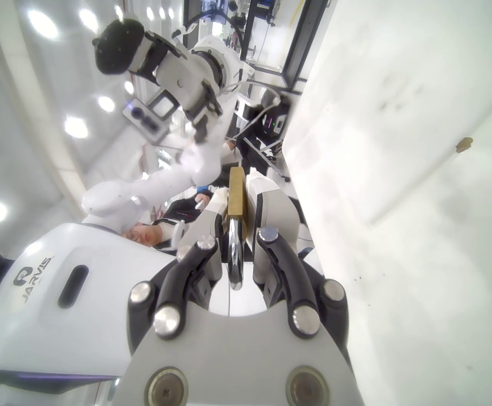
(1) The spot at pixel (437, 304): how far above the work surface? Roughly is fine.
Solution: 0 mm
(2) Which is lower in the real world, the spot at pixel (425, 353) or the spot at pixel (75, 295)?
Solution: the spot at pixel (425, 353)
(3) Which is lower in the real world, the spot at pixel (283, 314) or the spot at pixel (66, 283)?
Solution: the spot at pixel (283, 314)
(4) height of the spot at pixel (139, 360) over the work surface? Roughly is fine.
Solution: 213 mm
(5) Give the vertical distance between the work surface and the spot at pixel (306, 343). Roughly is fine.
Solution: 165 mm
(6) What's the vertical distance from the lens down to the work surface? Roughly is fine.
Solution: 197 mm
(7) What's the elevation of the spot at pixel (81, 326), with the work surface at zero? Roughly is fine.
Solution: 371 mm
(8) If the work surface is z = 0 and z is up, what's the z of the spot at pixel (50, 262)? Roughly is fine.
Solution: 442 mm
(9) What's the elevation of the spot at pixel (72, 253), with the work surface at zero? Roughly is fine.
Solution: 423 mm
